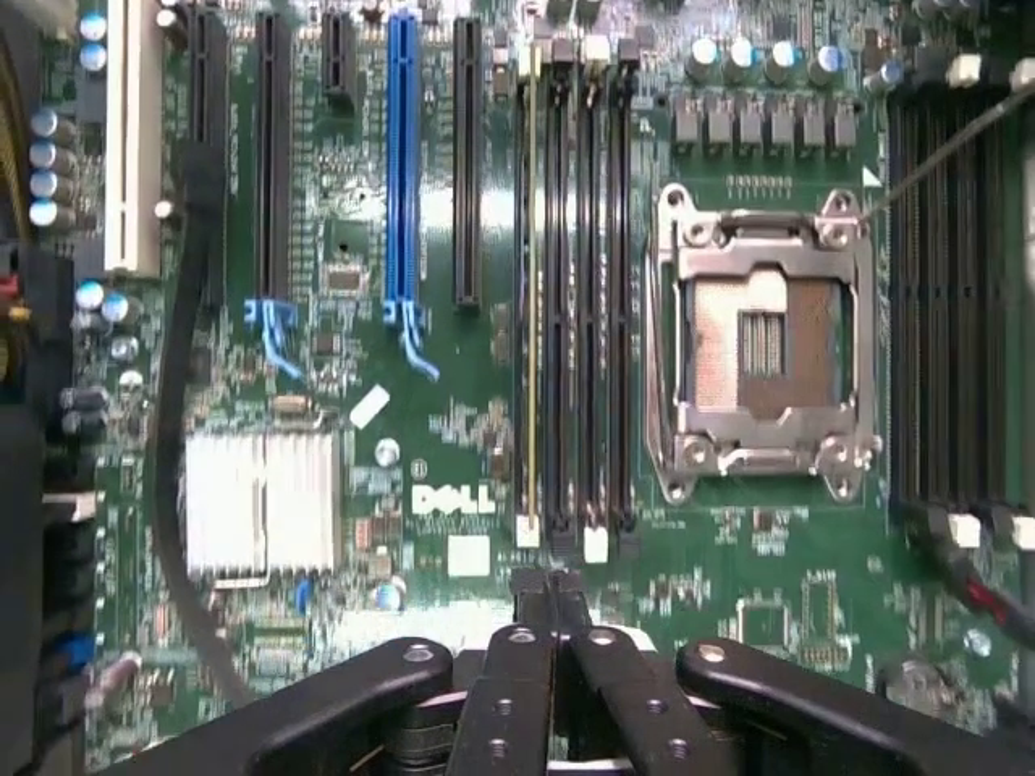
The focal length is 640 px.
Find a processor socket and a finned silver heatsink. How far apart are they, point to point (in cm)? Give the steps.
Processor socket: pixel (765, 341), depth ≈ 20.7 cm
Finned silver heatsink: pixel (259, 503), depth ≈ 19.2 cm
Offset in the image plane ≈ 16.7 cm
Depth offset = 20.7 - 19.2 = 1.5 cm
Total distance = √(offset in the image plane² + depth offset²) = √(16.7² + 1.5²) = 16.8 cm
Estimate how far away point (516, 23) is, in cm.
20.7
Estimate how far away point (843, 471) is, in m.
0.207
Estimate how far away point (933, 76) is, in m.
0.195
